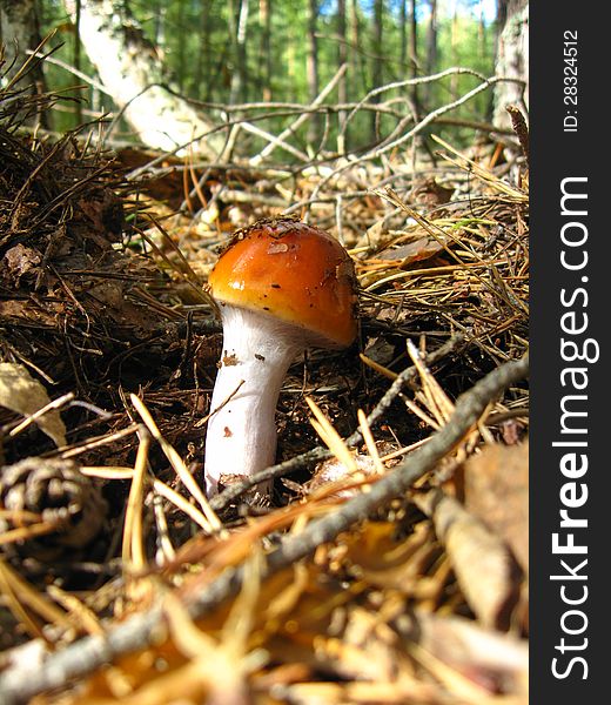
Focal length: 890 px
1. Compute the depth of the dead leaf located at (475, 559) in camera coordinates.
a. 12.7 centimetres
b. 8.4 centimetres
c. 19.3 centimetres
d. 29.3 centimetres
c.
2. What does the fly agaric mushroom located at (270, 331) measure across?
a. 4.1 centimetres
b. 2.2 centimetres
a.
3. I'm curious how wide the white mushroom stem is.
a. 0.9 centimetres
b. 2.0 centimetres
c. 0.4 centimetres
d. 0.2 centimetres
b.
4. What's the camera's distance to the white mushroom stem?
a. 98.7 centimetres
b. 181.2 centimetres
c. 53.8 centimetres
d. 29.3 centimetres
d.
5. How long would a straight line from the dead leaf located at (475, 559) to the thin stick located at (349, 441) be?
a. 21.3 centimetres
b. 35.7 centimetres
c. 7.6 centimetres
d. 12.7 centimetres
c.
